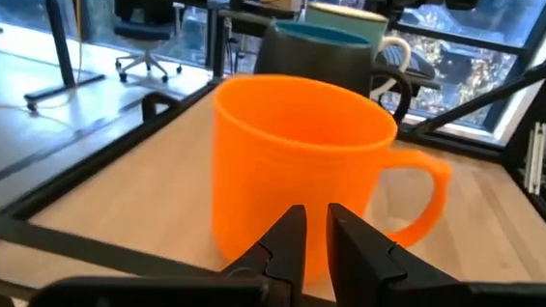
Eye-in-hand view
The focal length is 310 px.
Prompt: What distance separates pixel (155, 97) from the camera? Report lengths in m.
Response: 0.664 meters.

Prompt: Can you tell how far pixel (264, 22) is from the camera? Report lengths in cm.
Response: 99.4 centimeters.

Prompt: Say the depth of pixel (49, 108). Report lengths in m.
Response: 2.411 meters.

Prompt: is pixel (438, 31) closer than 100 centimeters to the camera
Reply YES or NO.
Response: NO.

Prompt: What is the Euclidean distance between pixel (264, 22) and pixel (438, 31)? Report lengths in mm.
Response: 2034 millimeters.

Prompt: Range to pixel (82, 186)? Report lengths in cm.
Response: 42.9 centimeters.

